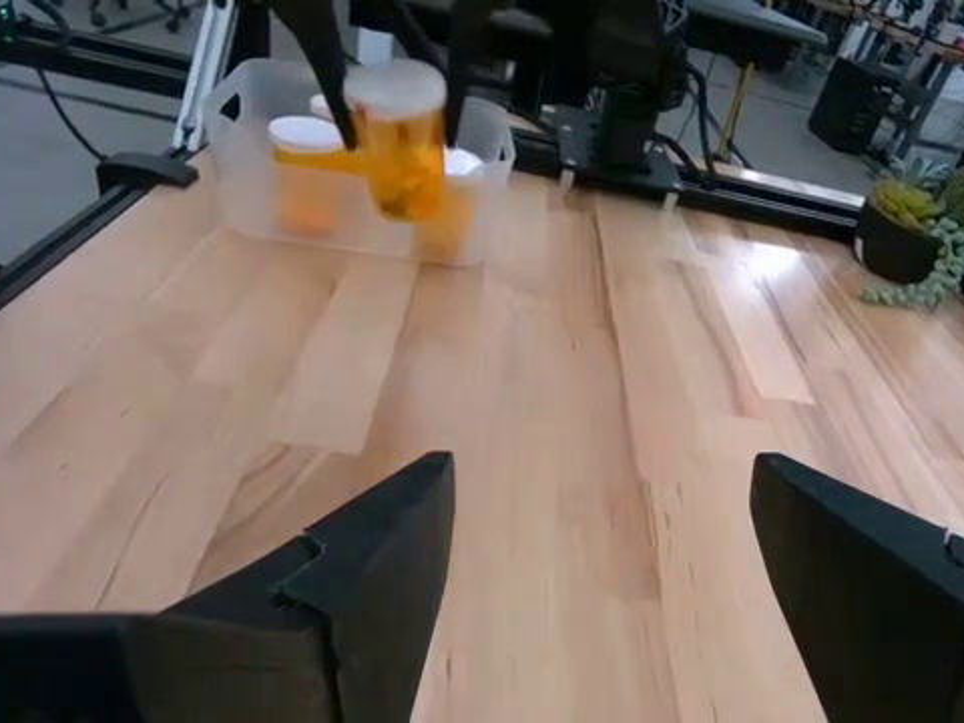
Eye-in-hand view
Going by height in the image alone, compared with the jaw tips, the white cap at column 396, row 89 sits higher.
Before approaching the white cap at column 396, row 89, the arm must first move 8.2 cm left and 7.0 cm up.
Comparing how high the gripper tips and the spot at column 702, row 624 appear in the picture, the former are higher.
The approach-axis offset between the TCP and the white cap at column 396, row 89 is 22.9 cm.
